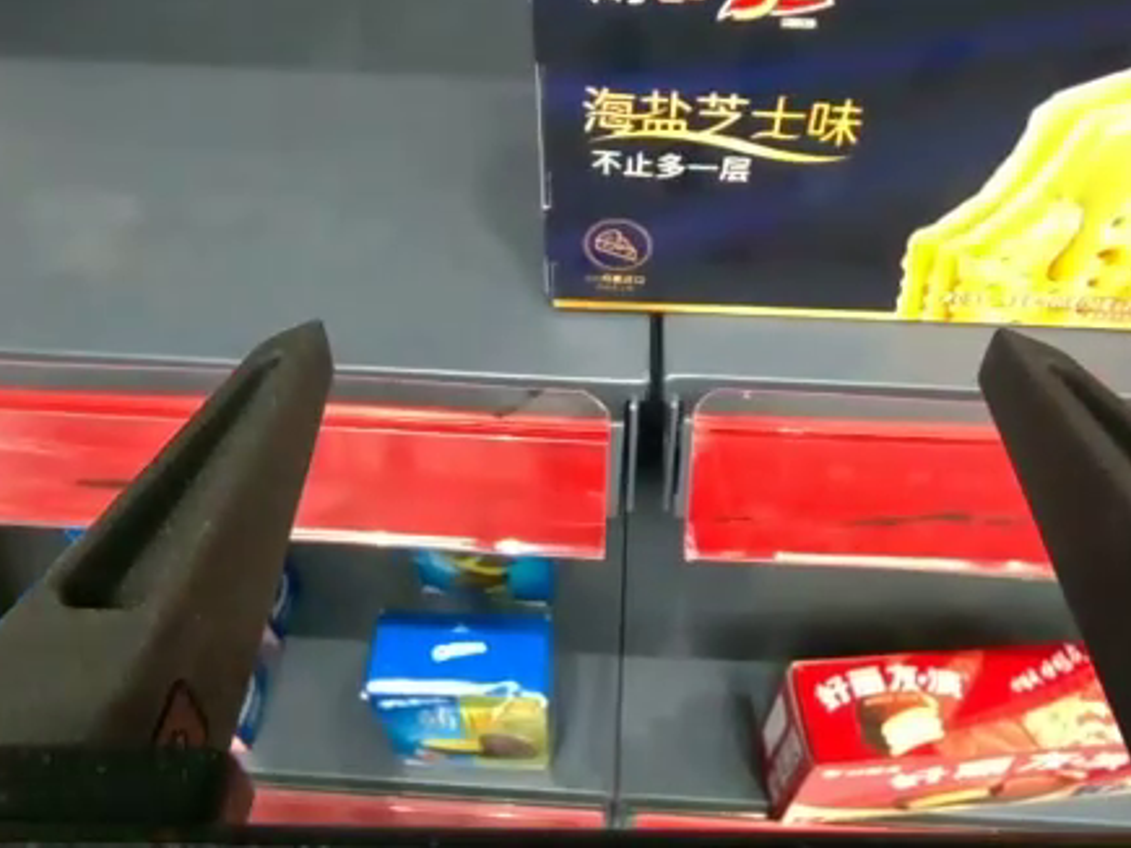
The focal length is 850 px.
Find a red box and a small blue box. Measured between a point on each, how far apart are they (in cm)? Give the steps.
Red box: at (908, 732), depth ≈ 43.9 cm
Small blue box: at (458, 682), depth ≈ 44.1 cm
Offset across the image ≈ 23.6 cm
Depth offset = 44.1 - 43.9 = 0.2 cm
Distance = √(offset across the image² + depth offset²) = √(23.6² + 0.2²) = 23.6 cm
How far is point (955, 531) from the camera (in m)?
0.215
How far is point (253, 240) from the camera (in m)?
0.243
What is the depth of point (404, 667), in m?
0.446
